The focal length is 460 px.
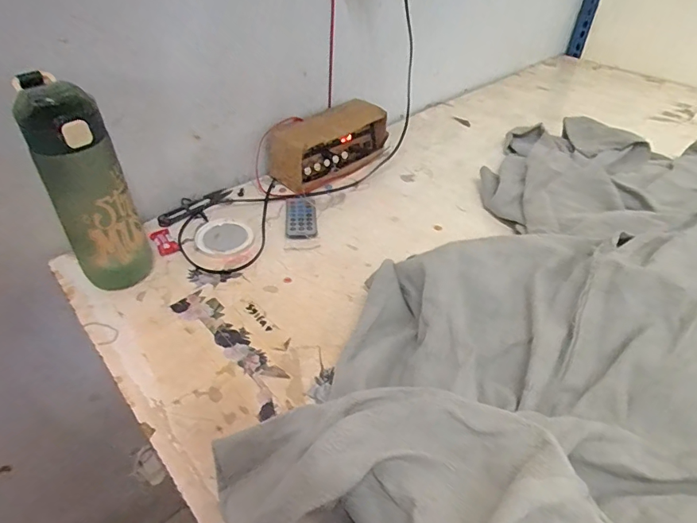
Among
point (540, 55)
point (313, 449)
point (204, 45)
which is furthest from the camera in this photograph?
point (540, 55)

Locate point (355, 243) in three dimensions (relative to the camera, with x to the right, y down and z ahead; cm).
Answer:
(0.8, -2.3, 58.1)

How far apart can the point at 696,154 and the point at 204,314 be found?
30.01 inches

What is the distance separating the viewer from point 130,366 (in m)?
0.436

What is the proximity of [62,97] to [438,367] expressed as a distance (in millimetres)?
393

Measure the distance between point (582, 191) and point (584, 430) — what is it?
339mm

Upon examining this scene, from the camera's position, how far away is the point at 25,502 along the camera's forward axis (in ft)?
2.373

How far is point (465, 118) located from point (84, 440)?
867mm

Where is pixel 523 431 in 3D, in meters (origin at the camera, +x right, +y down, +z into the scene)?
(0.110, 0.108, 0.294)

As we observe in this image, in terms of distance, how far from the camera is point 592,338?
1.411 ft

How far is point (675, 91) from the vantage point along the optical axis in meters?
0.974

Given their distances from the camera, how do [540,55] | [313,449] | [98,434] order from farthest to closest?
[540,55] > [98,434] > [313,449]

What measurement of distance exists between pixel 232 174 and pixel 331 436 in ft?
1.535

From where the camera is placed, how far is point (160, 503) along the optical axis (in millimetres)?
961

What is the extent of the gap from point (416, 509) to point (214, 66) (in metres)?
0.533

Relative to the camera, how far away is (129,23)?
457mm

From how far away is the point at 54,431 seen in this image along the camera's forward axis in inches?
26.74

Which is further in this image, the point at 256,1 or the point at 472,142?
the point at 472,142

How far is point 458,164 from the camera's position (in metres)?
0.737

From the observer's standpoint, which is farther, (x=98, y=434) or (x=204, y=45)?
(x=98, y=434)

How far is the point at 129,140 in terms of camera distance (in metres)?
0.515

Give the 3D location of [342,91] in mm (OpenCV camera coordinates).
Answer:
(-11, -270, 721)

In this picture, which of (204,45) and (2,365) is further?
(2,365)
